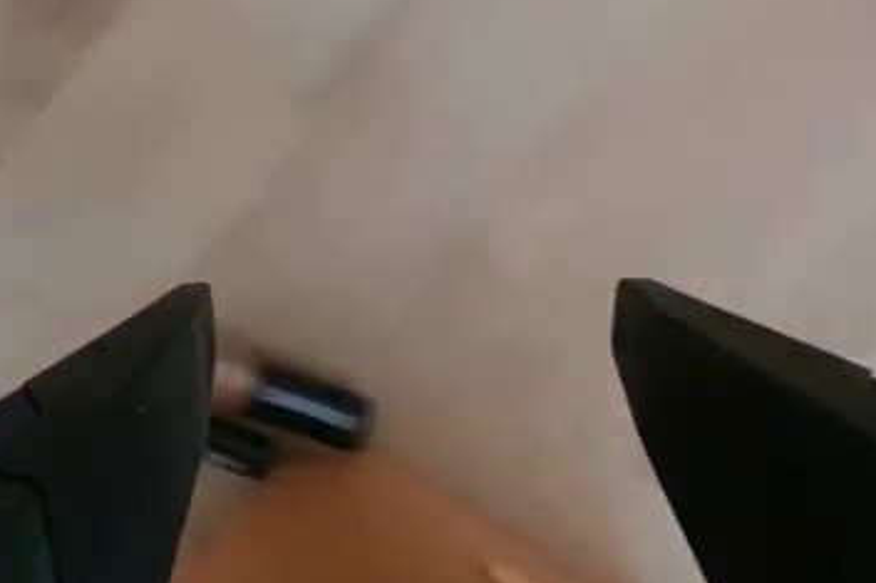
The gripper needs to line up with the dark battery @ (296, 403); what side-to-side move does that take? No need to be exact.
Looks like 2 cm left.
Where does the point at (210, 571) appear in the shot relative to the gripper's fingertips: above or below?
In the shot, the point at (210, 571) is below the gripper's fingertips.
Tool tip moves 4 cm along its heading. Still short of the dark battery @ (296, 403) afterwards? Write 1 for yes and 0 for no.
1
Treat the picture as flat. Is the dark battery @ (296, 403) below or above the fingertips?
The dark battery @ (296, 403) appears below the fingertips in the picture.
